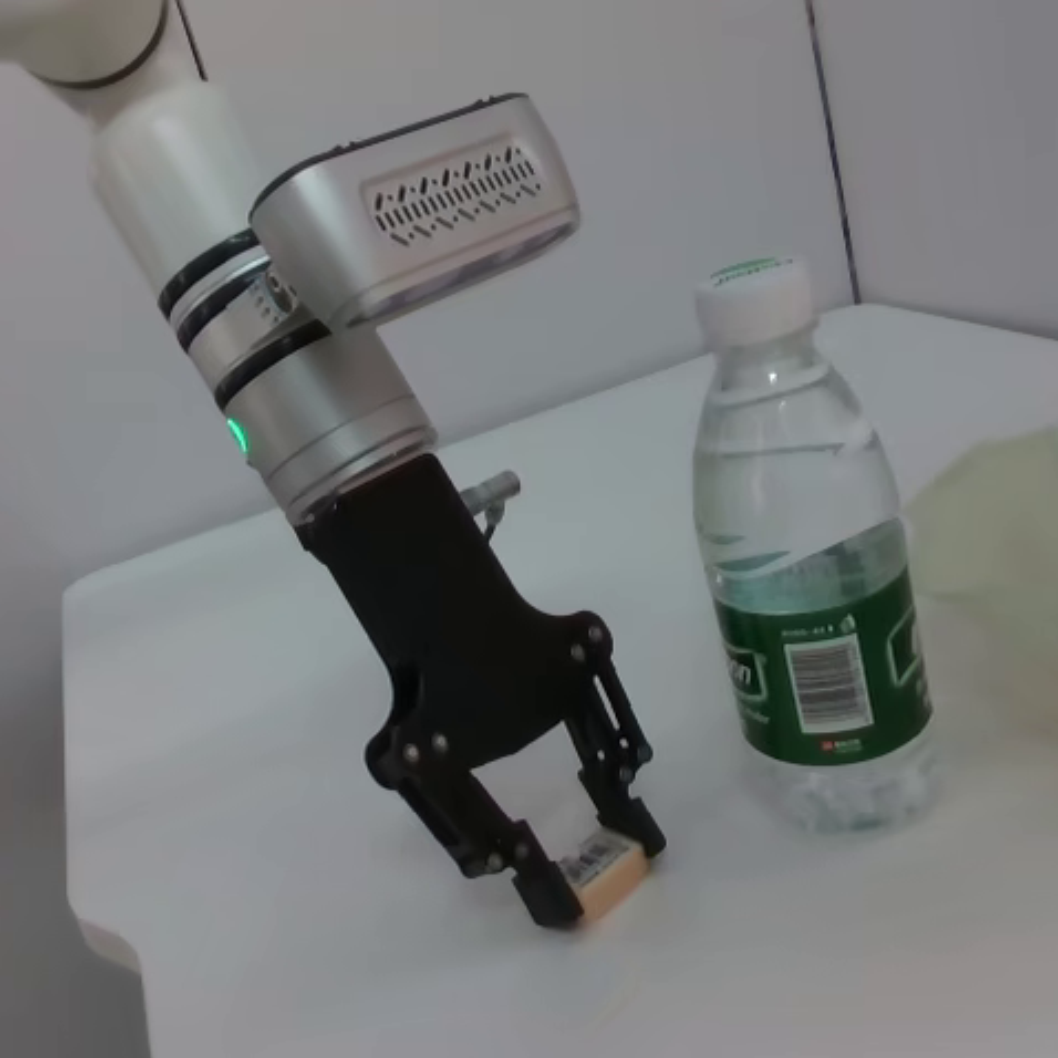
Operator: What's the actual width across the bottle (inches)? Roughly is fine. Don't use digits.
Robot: Two inches.
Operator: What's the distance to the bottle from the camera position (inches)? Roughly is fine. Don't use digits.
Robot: Fifteen inches.
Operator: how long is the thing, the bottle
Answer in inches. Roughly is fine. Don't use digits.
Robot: Seven inches.
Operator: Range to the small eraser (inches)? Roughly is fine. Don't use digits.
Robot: Seventeen inches.
